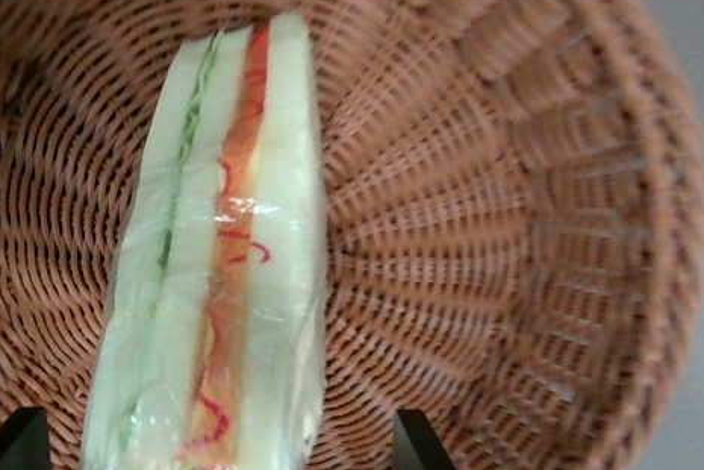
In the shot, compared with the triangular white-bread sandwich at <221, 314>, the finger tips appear lower.
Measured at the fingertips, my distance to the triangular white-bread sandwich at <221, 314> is 1.4 in.
